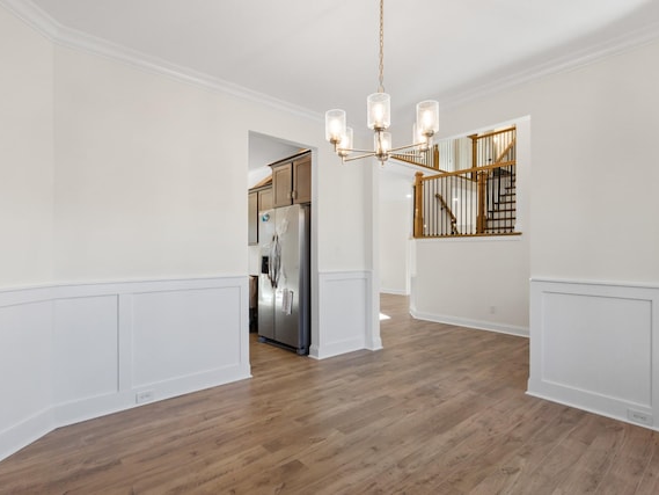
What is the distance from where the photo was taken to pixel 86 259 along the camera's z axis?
2612 mm

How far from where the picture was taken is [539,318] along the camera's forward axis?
3.07m

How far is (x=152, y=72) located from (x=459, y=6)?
7.68ft

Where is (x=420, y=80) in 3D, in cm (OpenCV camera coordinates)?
(81, -148, 321)

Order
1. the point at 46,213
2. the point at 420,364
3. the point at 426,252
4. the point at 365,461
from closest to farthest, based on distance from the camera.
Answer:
the point at 365,461, the point at 46,213, the point at 420,364, the point at 426,252

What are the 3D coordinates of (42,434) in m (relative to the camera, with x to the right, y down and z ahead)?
(-1.87, 1.21, 2.34)

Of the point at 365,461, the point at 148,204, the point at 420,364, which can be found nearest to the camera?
the point at 365,461

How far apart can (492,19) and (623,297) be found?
216 cm

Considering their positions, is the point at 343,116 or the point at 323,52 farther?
the point at 323,52

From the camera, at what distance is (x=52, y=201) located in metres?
2.48

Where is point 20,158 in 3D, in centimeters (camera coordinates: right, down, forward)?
(-194, -56, 225)

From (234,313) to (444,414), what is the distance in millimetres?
1991

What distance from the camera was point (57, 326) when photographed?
2.49 meters

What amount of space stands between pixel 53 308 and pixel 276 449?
179cm

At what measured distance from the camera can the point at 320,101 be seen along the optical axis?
369 cm

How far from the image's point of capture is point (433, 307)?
20.7 feet

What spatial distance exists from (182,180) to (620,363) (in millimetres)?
3700

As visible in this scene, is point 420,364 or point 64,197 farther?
point 420,364

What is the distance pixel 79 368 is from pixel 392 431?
224 cm

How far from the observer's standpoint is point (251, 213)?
5833 mm

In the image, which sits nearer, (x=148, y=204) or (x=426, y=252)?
(x=148, y=204)

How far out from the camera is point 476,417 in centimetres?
263

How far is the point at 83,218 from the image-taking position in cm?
260
